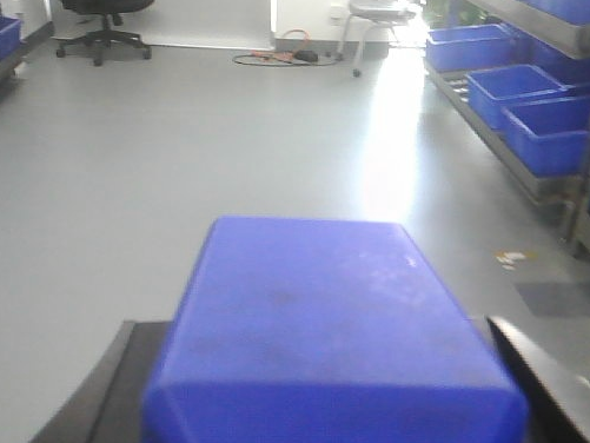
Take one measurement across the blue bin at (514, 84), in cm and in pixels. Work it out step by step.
True size: about 35.5 cm
Edges: (474, 110), (540, 69)
Apparent size = sqrt((540 - 474)^2 + (110 - 69)^2) = 78 px
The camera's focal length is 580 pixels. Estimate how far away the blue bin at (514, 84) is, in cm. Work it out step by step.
Distance = focal length * true size / apparent size = 580 * 35.5 / 78 = 264.0 cm
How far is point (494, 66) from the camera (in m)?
3.280
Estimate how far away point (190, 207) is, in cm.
228.5
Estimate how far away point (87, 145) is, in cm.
280.6
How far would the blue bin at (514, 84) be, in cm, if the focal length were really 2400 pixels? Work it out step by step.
Distance = focal length * true size / apparent size = 2400 * 35.5 / 78 = 1092.3 cm
